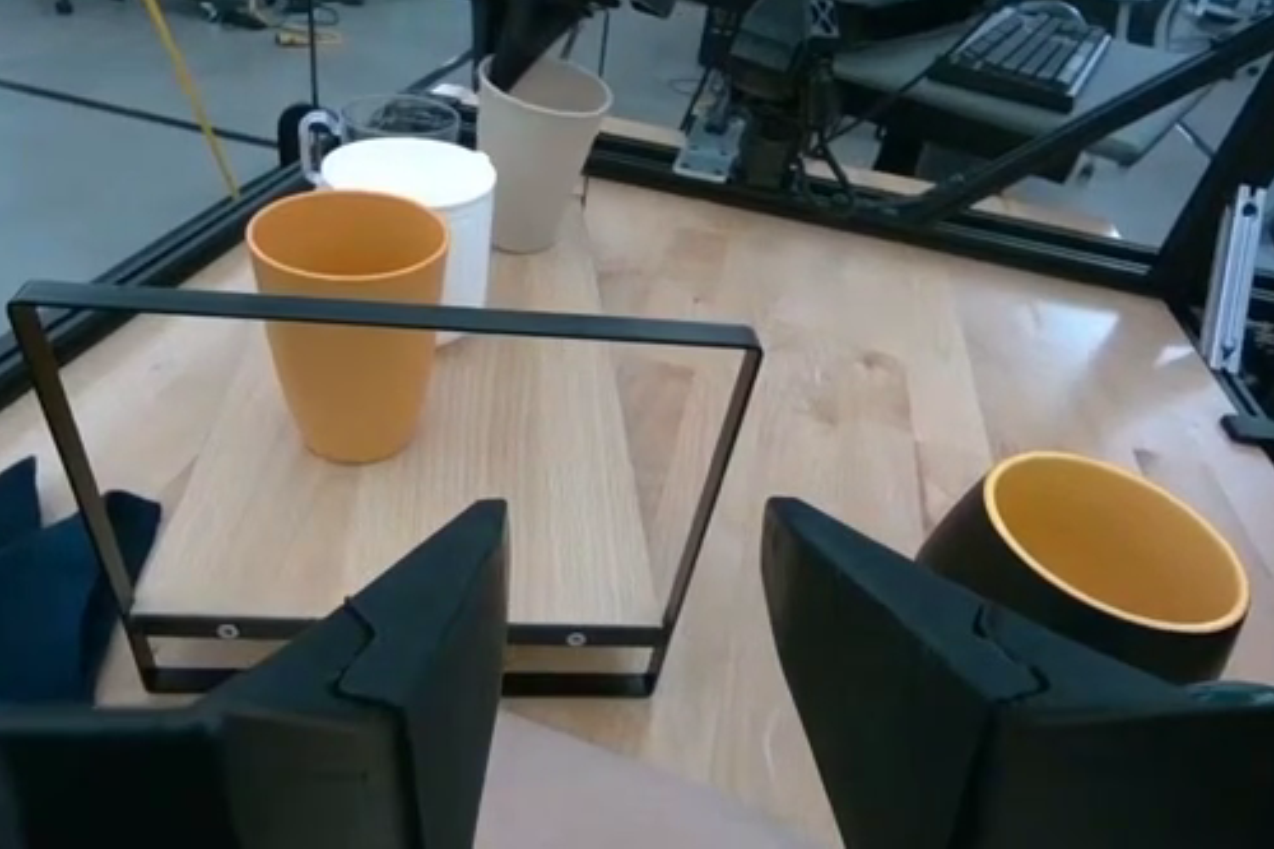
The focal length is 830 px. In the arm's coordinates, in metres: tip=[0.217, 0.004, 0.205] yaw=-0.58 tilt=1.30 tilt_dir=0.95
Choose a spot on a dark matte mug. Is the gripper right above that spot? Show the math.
Dark matte mug: pixel (1071, 541)
Where the gripper would land: below the image
Offset right in the image ≈ 0.220 m
Offset up in the image ≈ 0.164 m
Image right, in the arm's axes = (cos(yaw), sin(yaw)) = (cos(-0.58), sin(-0.58)) = (0.836, -0.548)
Image up, in the arm's axes = (-sin(yaw), cos(yaw)) = (0.548, 0.836)
Move = offset right × image right + offset up × image up = 0.220 × (0.836, -0.548) + 0.164 × (0.548, 0.836) = (0.274, 0.017) m
Goal = tip + move = (0.217, 0.004) + (0.274, 0.017) = (0.491, 0.021) m
Distance to move = √(0.274² + 0.017²) = 0.275 m
Lined up (within 0.02 m)? 0.275 ≥ 0.02, so no
